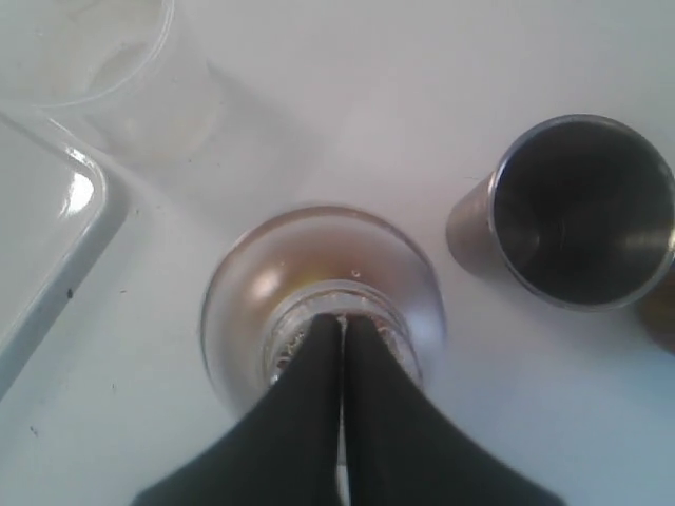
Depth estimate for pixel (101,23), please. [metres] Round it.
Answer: around 0.35 m
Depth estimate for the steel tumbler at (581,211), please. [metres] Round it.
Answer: around 0.29 m
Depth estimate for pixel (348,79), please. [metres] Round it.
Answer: around 0.36 m
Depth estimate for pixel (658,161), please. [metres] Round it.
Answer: around 0.23 m
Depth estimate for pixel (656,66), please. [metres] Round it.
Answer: around 0.37 m
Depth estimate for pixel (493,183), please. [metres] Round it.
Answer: around 0.24 m
